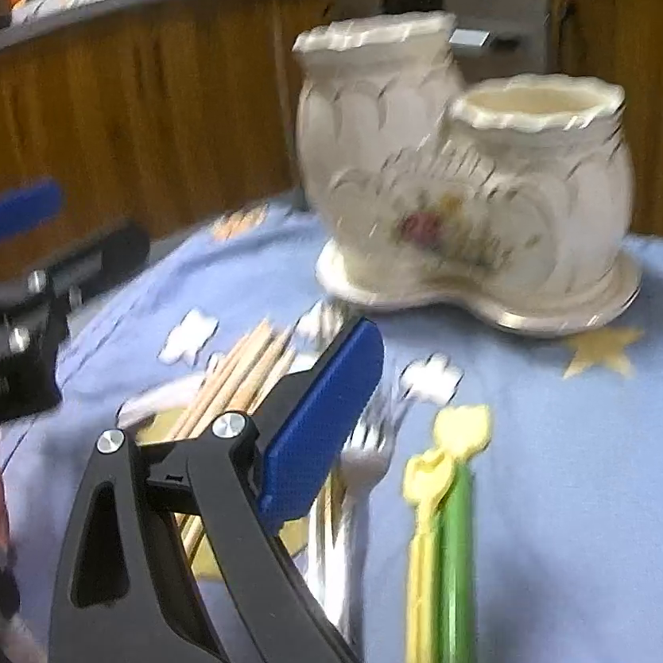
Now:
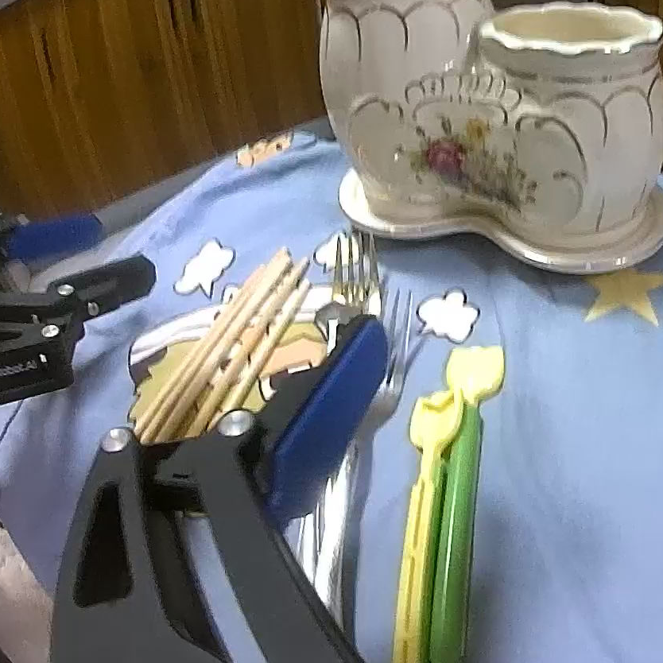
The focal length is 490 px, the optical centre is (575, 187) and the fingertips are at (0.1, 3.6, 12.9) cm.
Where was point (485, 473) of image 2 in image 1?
[480, 523]
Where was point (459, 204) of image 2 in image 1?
[436, 273]
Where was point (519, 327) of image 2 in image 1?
[501, 387]
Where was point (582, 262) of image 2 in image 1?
[557, 323]
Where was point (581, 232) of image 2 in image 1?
[554, 295]
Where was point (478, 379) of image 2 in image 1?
[466, 436]
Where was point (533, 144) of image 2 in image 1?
[506, 213]
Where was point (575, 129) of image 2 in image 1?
[544, 198]
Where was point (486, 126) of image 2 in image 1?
[459, 198]
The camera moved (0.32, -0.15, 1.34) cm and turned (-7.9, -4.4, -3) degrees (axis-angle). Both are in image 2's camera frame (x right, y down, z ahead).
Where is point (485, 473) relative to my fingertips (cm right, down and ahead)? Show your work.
In image 1: (480, 523)
Lens distortion: too large to triangulate
Depth by eye ≈ 15.0 cm
Right of the camera ≈ -3.2 cm
Down from the camera ≈ 10.1 cm
From the fingertips = (right, down, depth) - fingertips = (-3.2, 10.1, 15.0) - (0.1, 3.6, 12.9) = (-3.3, 6.5, 2.1) cm
If I closed now, would that point be between the fingertips? no
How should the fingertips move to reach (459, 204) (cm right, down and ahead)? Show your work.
In image 1: (436, 273)
Lens distortion: too large to triangulate
Depth by eye ≈ 24.0 cm
Right of the camera = (x - centre x) · depth / focal length = (459 - 575) · 24.0 / 490 = -5.7 cm
Down from the camera = (y - centre y) · depth / focal length = (204 - 187) · 24.0 / 490 = 0.8 cm
From the fingertips = (right, down, depth) - fingertips = (-5.7, 0.8, 24.0) - (0.1, 3.6, 12.9) = (-5.8, -2.8, 11.1) cm
If I closed now, would that point be between the fingertips? no
